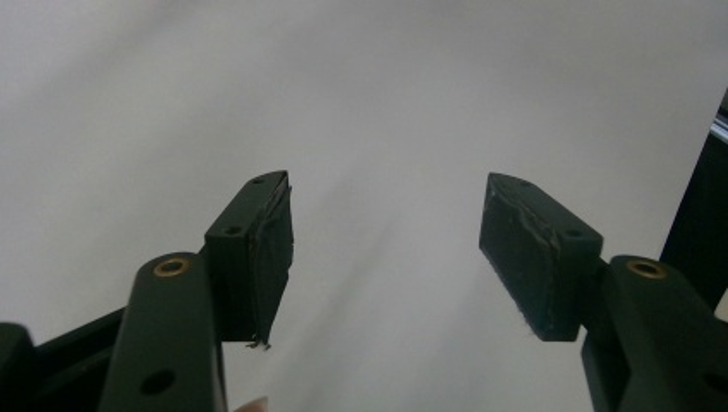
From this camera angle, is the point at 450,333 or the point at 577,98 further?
the point at 577,98

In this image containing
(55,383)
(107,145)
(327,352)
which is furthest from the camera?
(107,145)

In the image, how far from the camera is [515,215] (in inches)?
3.67

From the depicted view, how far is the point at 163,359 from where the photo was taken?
0.05 metres

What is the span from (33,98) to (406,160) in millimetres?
195

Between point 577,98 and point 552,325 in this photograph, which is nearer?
point 552,325

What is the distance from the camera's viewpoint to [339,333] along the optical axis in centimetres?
16.7

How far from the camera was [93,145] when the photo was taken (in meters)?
0.18

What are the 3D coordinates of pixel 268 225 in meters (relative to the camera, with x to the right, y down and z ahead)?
(-0.022, 0.004, 0.085)

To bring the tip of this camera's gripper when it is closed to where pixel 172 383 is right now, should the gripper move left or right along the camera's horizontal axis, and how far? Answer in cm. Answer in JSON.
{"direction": "left", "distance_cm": 3.7}

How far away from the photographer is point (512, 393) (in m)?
0.17

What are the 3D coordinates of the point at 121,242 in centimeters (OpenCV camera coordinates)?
(-11.1, 1.7, 16.9)

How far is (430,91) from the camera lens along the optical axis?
0.22 m

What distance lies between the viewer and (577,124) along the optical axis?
227mm

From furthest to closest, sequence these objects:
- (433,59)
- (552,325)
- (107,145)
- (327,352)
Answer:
(433,59), (107,145), (327,352), (552,325)

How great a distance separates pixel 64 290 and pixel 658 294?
0.20 m

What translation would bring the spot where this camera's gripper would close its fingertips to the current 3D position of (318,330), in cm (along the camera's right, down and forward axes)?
(-3.0, 5.3, 5.5)

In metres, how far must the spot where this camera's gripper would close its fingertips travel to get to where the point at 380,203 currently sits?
0.08

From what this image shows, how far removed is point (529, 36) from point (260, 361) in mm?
255

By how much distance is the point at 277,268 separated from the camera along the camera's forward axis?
0.09 metres

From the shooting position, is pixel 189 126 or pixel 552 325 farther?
pixel 189 126

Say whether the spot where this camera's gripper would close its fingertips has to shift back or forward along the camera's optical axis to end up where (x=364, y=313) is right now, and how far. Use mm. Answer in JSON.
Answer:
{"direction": "forward", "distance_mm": 60}

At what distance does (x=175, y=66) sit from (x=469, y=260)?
19.1 centimetres

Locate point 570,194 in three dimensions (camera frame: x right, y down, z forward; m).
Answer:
(0.116, -0.006, 0.208)

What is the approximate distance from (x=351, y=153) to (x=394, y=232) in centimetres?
4.9

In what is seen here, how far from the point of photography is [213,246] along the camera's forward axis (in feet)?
0.24

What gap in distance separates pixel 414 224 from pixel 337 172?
0.05 metres
